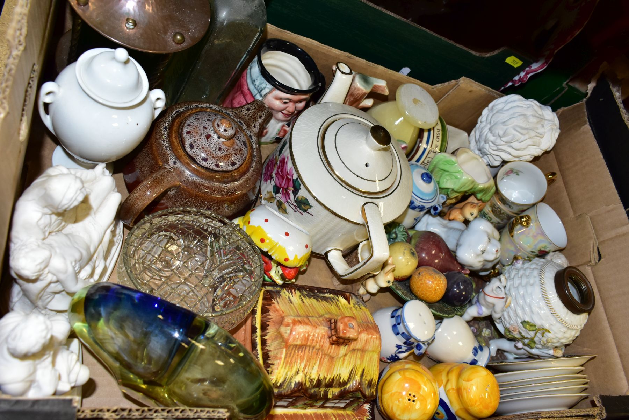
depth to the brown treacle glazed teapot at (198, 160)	0.70 m
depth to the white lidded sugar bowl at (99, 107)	0.62 m
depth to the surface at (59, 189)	0.54 m
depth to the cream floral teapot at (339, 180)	0.77 m
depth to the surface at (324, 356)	0.72 m
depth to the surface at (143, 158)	0.70 m
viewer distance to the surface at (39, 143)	0.72 m
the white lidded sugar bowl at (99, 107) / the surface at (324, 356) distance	0.34 m
